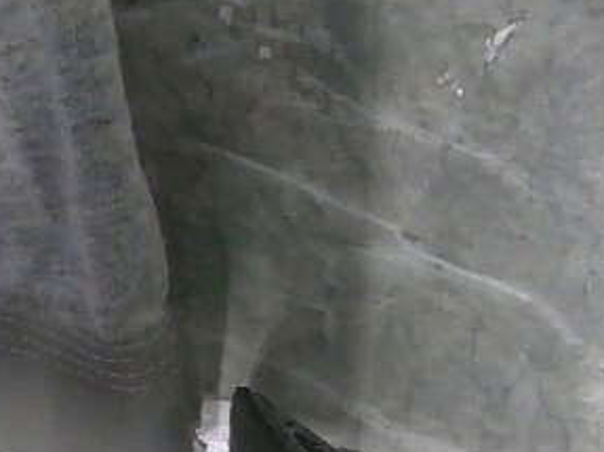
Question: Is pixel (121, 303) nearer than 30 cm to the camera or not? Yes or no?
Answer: Yes.

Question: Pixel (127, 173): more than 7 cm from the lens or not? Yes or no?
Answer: Yes.

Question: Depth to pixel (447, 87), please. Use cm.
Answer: 14.2

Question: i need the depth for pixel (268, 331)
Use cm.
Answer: 15.3

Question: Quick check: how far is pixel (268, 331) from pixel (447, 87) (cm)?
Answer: 4.7

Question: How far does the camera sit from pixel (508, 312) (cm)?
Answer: 14.9

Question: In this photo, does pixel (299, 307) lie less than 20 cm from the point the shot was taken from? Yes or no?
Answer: Yes.

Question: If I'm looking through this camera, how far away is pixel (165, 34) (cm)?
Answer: 14.2

